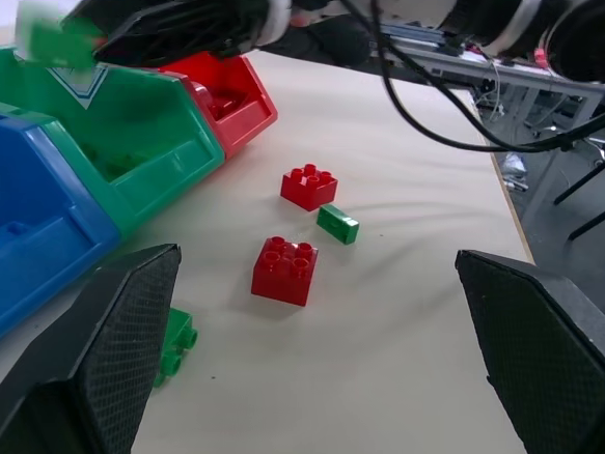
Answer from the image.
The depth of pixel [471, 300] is nine centimetres.
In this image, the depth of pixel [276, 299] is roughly twenty-two centimetres.
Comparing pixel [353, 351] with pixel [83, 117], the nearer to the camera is pixel [353, 351].
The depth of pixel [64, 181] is eighteen centimetres.
